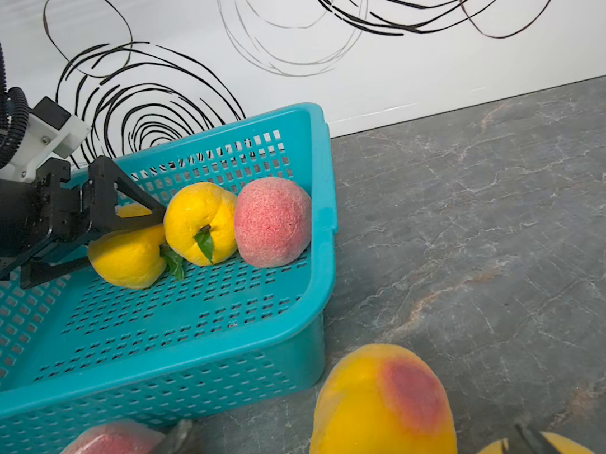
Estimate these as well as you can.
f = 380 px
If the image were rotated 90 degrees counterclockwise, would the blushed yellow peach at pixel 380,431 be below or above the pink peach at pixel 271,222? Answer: Above
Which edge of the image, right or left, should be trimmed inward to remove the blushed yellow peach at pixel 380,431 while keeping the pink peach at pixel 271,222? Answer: Right
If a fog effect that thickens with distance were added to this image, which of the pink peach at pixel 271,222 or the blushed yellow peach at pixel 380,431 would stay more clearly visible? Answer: The blushed yellow peach
